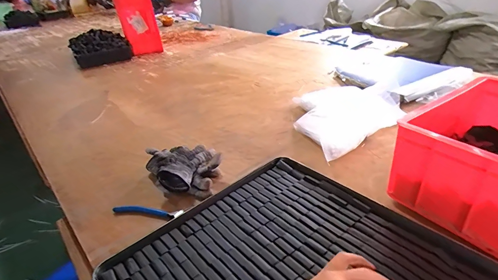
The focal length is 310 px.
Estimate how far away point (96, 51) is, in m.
1.383
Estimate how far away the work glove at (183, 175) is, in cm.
63.1
